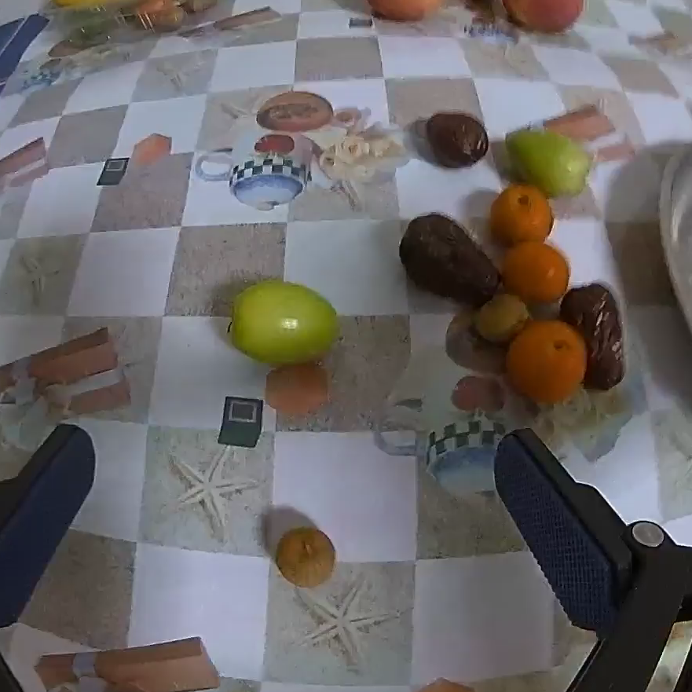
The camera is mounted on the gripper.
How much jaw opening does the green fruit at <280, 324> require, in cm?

4.6

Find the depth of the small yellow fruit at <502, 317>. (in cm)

20.5

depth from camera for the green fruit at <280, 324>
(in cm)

19.7

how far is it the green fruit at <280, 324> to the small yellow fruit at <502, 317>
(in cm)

10.1

